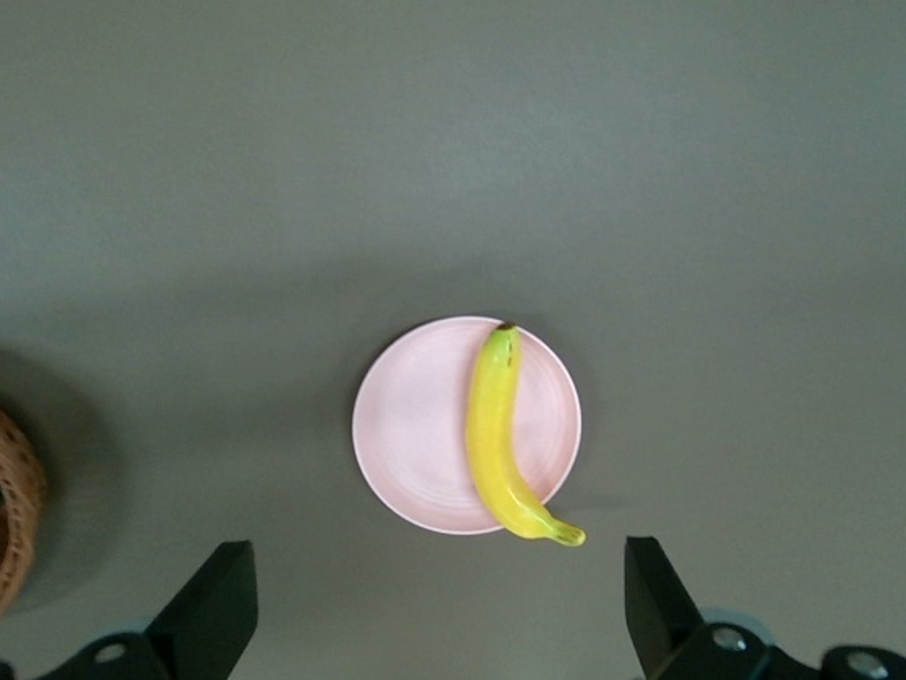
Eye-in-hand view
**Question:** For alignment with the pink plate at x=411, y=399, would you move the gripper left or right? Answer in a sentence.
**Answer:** The side of the gripper that the pink plate is on is the left.

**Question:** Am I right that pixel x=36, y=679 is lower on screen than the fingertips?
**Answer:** Yes.

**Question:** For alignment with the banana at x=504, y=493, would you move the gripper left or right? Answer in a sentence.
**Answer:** The side of the gripper that the banana is on is the right.

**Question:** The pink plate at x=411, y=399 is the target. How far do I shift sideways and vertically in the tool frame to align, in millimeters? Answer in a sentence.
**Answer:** To line the gripper up with the pink plate at x=411, y=399 in its own frame, it should move 48mm to the left and 53mm down.

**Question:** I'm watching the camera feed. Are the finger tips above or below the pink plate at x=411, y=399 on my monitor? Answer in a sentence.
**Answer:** The finger tips appear below the pink plate at x=411, y=399 in the photo.

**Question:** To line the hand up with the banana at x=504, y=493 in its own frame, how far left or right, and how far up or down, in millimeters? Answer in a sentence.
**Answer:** To line the gripper up with the banana at x=504, y=493 in its own frame, it should move 33mm to the right and 127mm down.

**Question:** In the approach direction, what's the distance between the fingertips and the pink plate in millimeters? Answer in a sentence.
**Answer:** The pink plate lies ahead of the gripper tips, along the gripper axis, by 383mm.

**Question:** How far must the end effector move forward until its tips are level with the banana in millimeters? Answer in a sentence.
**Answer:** In the gripper's forward direction, the gap from the tips to the banana measures 354mm.

